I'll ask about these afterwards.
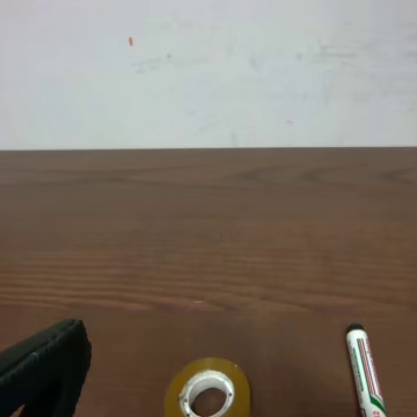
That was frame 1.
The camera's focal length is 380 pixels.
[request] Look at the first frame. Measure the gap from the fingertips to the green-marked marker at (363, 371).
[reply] 190 mm away.
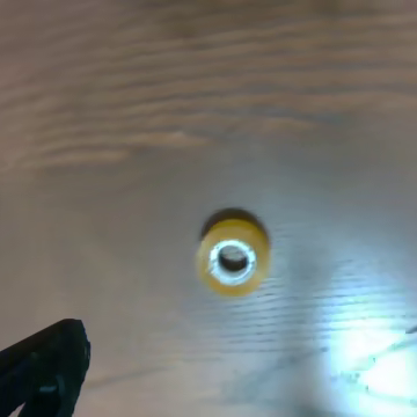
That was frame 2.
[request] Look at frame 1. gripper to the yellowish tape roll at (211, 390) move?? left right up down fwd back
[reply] 34 mm to the left, 154 mm down and 105 mm forward.
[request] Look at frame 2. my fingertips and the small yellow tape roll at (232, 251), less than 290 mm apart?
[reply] yes
